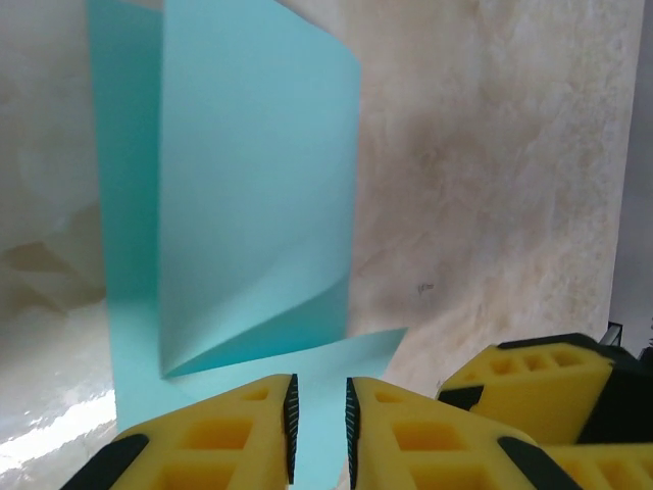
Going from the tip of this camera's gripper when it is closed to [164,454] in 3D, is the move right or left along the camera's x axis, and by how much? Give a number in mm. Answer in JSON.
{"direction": "left", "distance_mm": 24}

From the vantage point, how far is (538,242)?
326mm

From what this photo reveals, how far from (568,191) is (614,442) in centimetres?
27.3

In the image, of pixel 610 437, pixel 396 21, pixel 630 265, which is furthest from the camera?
pixel 630 265

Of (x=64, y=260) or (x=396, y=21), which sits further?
(x=396, y=21)

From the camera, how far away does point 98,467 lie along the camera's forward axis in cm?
5.5

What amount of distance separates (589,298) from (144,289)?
0.509 m

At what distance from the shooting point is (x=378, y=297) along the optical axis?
19.4 cm

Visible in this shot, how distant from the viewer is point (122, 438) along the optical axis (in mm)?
63

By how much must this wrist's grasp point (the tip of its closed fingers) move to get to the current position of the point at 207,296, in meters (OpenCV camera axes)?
(-0.038, -0.018, 0.038)

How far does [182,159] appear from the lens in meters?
0.120

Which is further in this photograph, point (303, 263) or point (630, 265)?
point (630, 265)

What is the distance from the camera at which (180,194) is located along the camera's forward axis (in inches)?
4.77

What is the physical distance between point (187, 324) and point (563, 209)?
35.4 cm

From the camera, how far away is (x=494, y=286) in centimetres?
28.2

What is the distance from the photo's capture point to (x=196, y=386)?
0.134 metres

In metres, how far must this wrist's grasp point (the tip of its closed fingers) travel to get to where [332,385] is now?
0.091

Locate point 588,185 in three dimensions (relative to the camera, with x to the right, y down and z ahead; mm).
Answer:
(270, -63, 399)

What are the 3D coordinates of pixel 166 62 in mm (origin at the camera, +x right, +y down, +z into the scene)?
(-43, -53, 113)

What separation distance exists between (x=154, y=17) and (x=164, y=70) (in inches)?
0.54

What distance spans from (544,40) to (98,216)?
12.24 inches

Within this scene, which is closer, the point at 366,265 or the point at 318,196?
the point at 318,196

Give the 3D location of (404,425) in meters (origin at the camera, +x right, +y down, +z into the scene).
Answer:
(0.015, 0.031, 0.070)

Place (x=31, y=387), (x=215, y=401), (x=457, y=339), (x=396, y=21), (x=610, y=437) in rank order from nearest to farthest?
(x=215, y=401)
(x=31, y=387)
(x=610, y=437)
(x=396, y=21)
(x=457, y=339)

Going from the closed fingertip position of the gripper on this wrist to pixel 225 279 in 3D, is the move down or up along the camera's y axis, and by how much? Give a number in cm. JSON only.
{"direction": "up", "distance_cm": 2.4}

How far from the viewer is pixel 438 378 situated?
0.246 metres

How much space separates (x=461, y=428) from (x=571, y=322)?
0.442m
